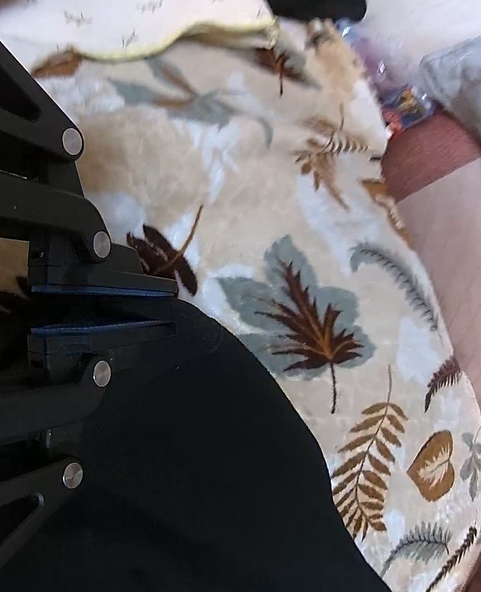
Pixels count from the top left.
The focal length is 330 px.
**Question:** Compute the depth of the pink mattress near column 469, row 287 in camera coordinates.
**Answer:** 442 mm

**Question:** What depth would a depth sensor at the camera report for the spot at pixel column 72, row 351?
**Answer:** 68 mm

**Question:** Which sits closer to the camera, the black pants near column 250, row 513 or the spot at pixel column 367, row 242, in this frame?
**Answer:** the black pants near column 250, row 513

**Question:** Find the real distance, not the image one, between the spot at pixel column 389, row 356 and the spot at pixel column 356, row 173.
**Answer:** 239 mm

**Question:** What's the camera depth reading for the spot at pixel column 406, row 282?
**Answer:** 399 mm

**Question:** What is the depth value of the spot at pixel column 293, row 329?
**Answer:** 264 mm

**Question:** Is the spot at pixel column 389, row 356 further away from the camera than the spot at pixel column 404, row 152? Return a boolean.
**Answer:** false

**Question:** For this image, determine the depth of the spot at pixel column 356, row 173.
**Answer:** 397 mm

